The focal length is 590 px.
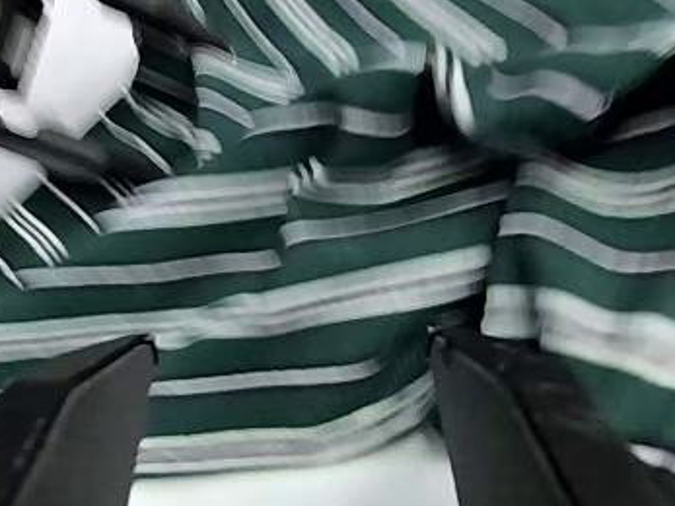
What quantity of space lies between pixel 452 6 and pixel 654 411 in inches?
7.30

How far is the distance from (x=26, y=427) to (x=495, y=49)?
0.702ft

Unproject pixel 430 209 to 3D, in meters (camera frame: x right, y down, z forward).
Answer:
(0.029, -0.013, 0.185)

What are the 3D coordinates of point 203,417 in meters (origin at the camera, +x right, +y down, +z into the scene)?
(-0.043, 0.053, 0.185)

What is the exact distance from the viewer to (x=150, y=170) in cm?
23.5

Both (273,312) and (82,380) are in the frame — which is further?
(273,312)

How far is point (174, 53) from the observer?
0.822 feet

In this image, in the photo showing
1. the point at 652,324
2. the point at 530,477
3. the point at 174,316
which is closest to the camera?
the point at 530,477

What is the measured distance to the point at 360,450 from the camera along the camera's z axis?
0.557 feet

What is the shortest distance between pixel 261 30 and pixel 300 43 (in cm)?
2.5

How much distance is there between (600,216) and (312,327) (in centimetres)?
8.7

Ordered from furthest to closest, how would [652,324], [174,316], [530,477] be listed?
[174,316] → [652,324] → [530,477]

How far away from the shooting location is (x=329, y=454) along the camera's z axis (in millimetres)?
172

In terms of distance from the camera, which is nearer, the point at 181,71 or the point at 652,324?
the point at 652,324

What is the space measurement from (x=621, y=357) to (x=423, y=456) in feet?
0.191

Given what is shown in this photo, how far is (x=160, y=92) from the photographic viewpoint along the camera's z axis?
257mm

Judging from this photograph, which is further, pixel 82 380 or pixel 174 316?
pixel 174 316

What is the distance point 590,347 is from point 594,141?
0.060 m

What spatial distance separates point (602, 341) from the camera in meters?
0.145

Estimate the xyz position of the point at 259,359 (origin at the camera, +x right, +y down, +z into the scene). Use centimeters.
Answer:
(-2.5, 3.4, 18.4)

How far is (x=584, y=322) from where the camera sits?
0.148m

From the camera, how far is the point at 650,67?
0.527 ft

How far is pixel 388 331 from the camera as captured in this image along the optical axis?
0.570 ft
